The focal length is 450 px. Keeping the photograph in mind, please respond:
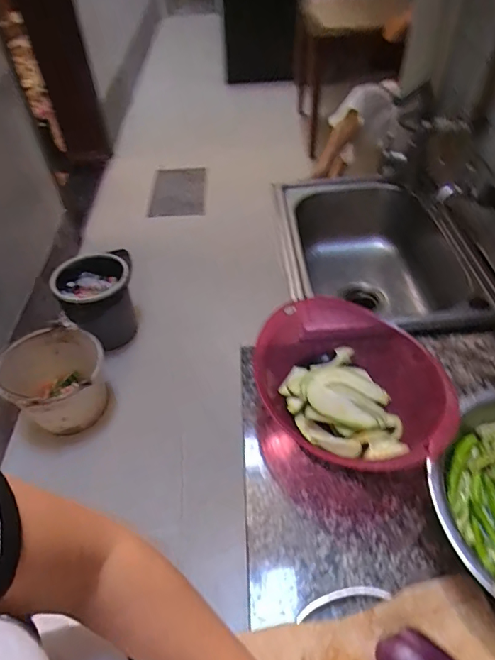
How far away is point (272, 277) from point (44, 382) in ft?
3.413

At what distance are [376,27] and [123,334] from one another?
1.735 meters

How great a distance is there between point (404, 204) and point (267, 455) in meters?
0.735

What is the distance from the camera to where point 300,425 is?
2.062ft

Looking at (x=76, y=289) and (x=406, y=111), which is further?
(x=76, y=289)

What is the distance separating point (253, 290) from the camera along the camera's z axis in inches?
83.09

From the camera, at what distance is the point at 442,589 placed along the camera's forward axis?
0.481 meters

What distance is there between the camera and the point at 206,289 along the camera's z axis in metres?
2.204

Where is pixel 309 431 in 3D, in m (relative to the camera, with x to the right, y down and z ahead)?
(0.086, 0.141, 0.622)

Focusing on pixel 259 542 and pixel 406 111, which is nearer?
pixel 259 542

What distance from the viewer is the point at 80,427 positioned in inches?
58.23

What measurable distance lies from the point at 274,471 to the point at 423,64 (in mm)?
902

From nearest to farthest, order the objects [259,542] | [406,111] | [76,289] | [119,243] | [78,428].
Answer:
[259,542] → [406,111] → [78,428] → [76,289] → [119,243]

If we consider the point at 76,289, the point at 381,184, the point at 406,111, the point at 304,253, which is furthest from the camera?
the point at 76,289

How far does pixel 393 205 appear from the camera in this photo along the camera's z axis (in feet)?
3.495

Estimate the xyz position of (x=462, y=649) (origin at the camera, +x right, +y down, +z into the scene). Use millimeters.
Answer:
(212, 316, 445)

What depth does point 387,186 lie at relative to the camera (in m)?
1.035

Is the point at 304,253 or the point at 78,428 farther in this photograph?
the point at 78,428

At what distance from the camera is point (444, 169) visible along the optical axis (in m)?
1.017

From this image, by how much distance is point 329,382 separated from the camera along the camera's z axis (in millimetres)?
622

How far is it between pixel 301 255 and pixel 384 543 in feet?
2.518

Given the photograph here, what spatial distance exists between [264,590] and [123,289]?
1.217 meters

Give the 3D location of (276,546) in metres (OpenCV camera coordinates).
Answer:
(0.035, 0.260, 0.541)
